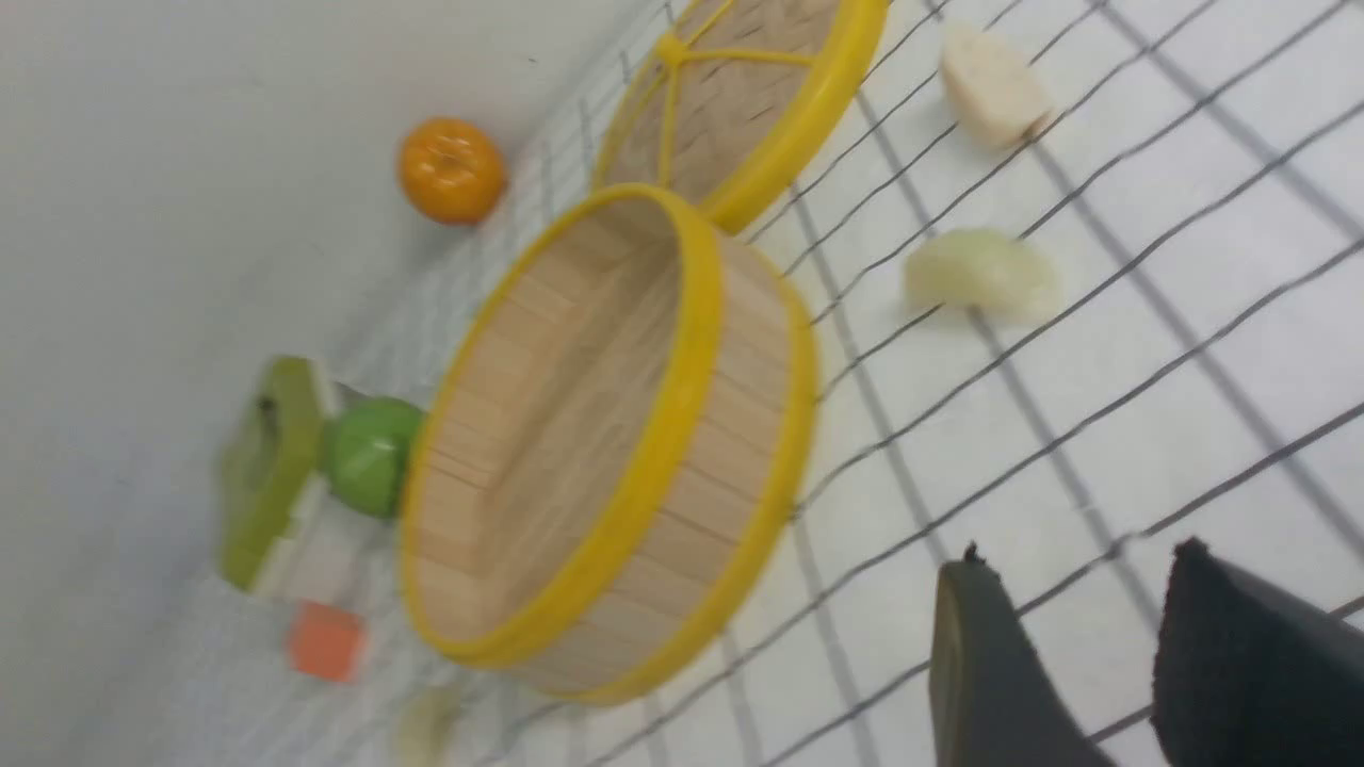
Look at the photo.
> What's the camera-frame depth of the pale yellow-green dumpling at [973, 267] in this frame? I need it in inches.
Around 12 inches.
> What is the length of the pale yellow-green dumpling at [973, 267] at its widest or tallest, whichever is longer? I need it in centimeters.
Around 5 centimeters.
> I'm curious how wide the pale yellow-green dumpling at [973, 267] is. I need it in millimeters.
Around 25 millimeters.
